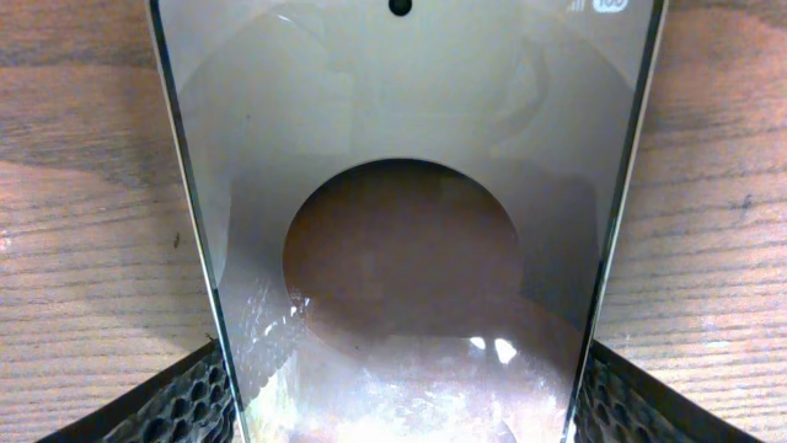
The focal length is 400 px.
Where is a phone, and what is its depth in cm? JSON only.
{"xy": [406, 131], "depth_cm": 6.8}
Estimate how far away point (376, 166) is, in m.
0.07
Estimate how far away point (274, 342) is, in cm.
8.5
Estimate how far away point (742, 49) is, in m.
0.07
